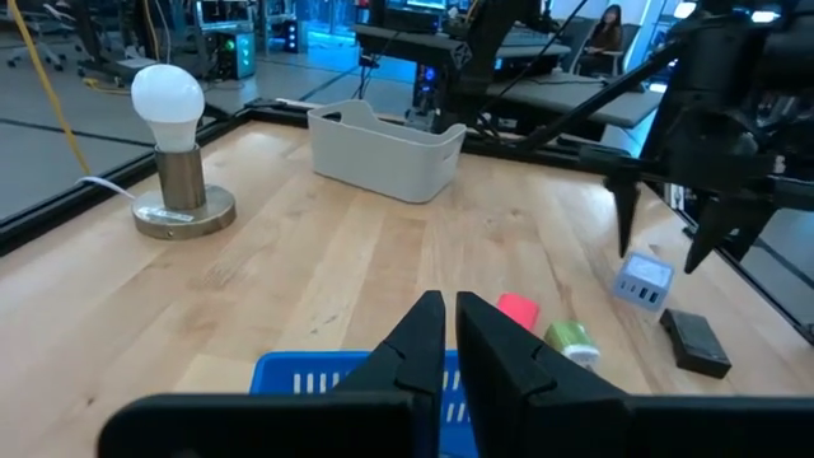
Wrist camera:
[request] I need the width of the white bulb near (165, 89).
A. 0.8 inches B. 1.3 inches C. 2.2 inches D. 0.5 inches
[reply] C
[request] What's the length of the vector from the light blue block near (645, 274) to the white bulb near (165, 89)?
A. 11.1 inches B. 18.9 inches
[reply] B
